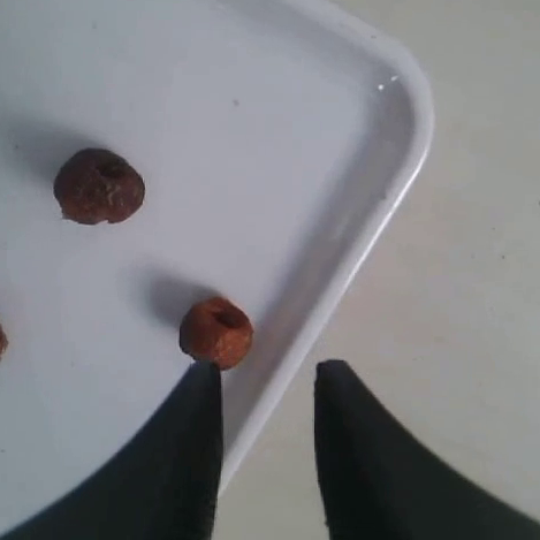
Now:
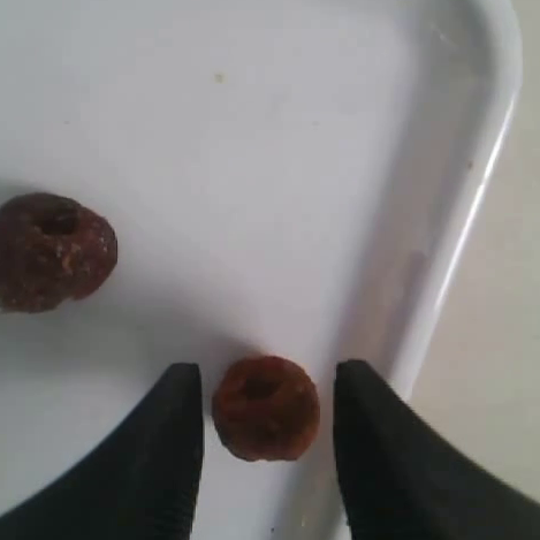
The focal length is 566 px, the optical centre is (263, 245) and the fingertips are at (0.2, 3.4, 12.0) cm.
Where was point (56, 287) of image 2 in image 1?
[100, 210]
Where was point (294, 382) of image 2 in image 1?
[239, 322]
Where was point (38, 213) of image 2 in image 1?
[101, 161]
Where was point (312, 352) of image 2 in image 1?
[257, 306]
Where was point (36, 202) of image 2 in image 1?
[101, 154]
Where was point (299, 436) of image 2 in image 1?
[235, 353]
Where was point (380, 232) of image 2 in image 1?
[316, 230]
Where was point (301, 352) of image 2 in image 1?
[248, 304]
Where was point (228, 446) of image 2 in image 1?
[183, 347]
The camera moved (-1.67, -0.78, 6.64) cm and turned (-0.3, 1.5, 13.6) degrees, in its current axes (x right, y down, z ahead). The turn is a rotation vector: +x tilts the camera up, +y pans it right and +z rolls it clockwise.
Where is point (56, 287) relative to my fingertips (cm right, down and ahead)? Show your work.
In image 1: (100, 210)
Lens distortion: small
Without the rotation = (100, 210) rotated by (0.3, -1.5, -13.6) degrees = (80, 248)
Parallax in y = 248 - 287 = -39 px
Pixels from centre = 248 - 245 = 3 px
Depth = (focal length · move down - pixels from centre · move ahead) / parallax = (566 · (-0.78) - 3 · 6.64) / (-39) = (-441.48 - 19.92) / (-39) = -461.4 / (-39) = 11.8 cm
Right of the camera = (x - centre x) · depth / focal length = (56 - 263) · 11.8 / 566 = -4.3 cm
Down from the camera = (y - centre y) · depth / focal length = (287 - 245) · 11.8 / 566 = 0.9 cm
From the fingertips = (right, down, depth) - fingertips = (-4.3, 0.9, 11.8) - (0.2, 3.4, 12.0) = (-4.5, -2.5, -0.2) cm
If I closed now, would that point be between the fingertips? no
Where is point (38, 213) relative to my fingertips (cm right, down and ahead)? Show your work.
In image 1: (101, 161)
Lens distortion: small
Without the rotation = (101, 161) rotated by (0.3, -1.5, -13.6) degrees = (69, 200)
Parallax in x = 69 - 38 = 31 px
Pixels from centre = 69 - 263 = -194 px
Depth = (focal length · move right - pixels from centre · move ahead) / parallax = (566 · (-1.67) - (-194) · 6.64) / 31 = (-945.22 - (-1288.16)) / 31 = 342.94 / 31 = 11.1 cm
Right of the camera = (x - centre x) · depth / focal length = (38 - 263) · 11.1 / 566 = -4.4 cm
Down from the camera = (y - centre y) · depth / focal length = (213 - 245) · 11.1 / 566 = -0.6 cm
From the fingertips = (right, down, depth) - fingertips = (-4.4, -0.6, 11.1) - (0.2, 3.4, 12.0) = (-4.6, -4.0, -0.9) cm
If I closed now, would that point be between the fingertips? no
